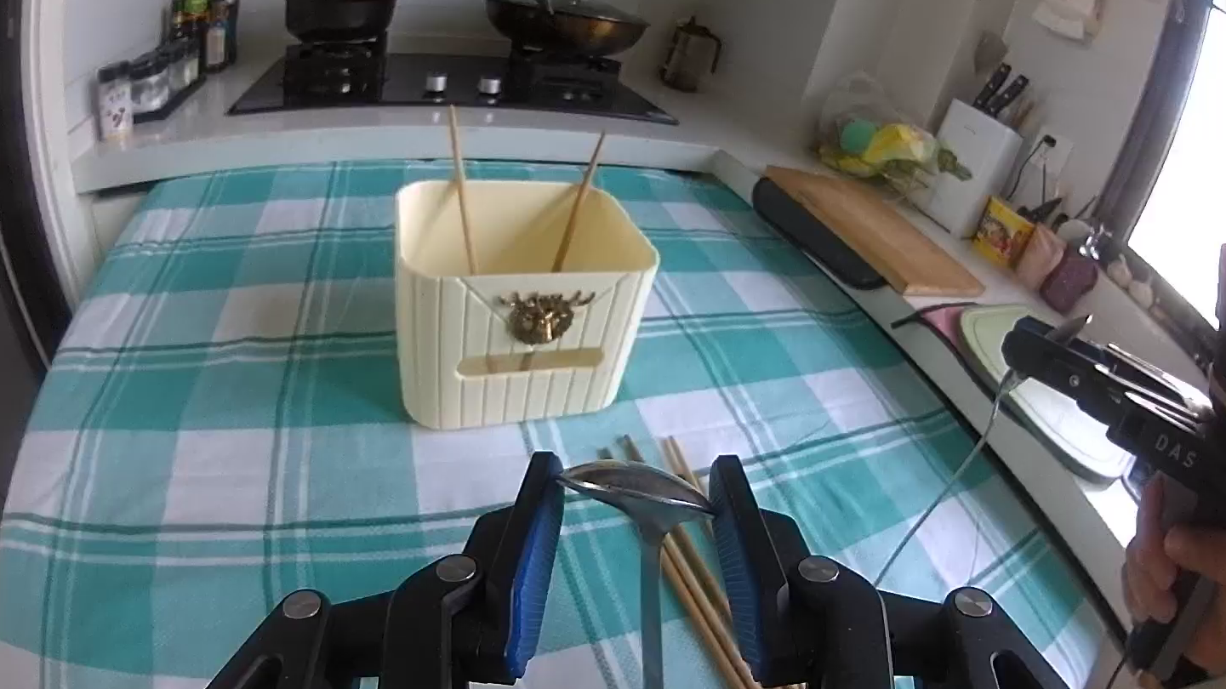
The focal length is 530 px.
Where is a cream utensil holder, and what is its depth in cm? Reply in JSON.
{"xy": [507, 343], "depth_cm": 30.9}
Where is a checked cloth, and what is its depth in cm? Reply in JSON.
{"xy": [223, 450], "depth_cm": 26.4}
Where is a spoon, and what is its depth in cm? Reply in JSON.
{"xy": [635, 485], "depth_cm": 12.3}
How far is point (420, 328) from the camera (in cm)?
28.3
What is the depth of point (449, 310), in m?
0.28
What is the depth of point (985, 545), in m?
0.36
